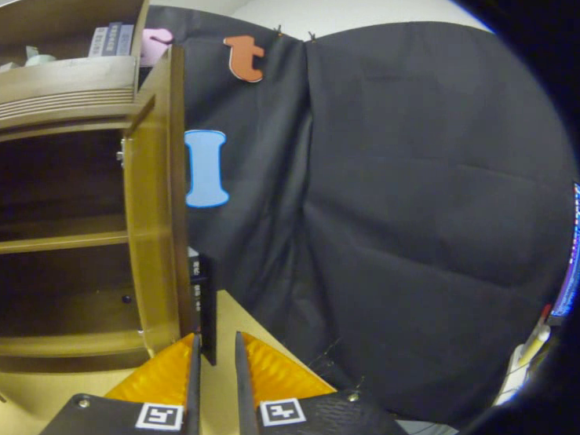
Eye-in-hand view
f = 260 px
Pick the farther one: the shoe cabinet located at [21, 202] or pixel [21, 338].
shoe cabinet located at [21, 202]
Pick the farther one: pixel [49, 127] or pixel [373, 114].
pixel [373, 114]
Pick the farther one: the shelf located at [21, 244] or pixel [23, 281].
pixel [23, 281]
